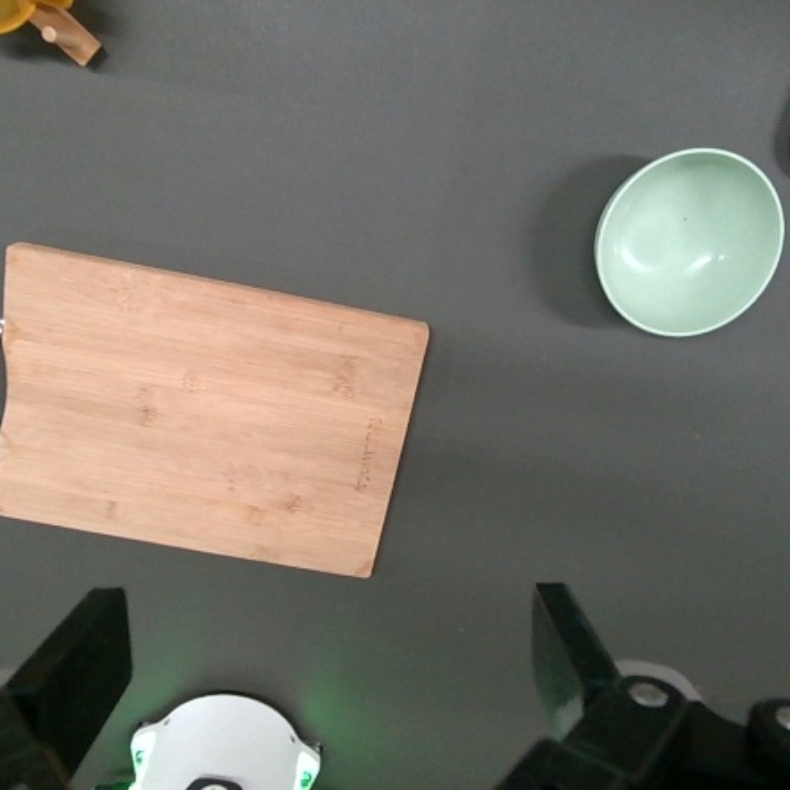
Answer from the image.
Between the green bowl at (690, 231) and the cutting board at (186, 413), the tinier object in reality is the green bowl.
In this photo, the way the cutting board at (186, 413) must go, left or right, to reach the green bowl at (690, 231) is right.
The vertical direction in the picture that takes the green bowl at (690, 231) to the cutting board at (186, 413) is down.
